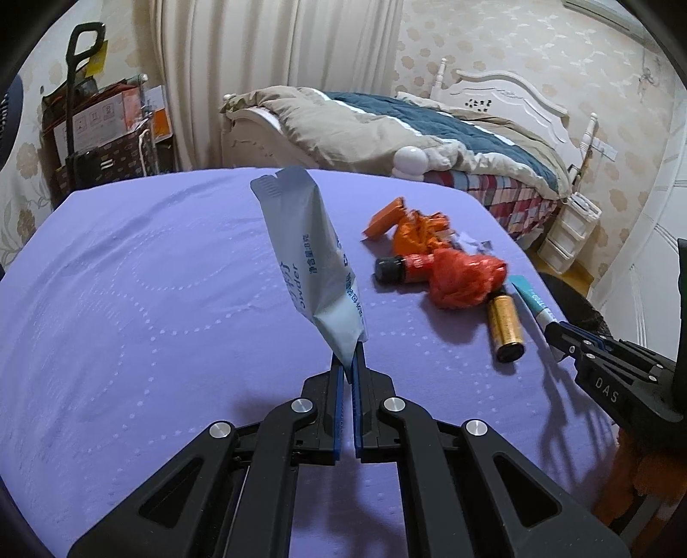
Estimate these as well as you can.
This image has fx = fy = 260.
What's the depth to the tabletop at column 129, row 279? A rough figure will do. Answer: Roughly 17 centimetres.
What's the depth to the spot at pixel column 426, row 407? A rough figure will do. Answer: Roughly 14 centimetres.
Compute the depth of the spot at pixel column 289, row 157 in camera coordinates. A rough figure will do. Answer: Roughly 68 centimetres.
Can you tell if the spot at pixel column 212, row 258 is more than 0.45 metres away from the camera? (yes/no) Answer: No.
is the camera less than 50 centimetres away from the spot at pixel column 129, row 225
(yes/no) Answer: Yes.
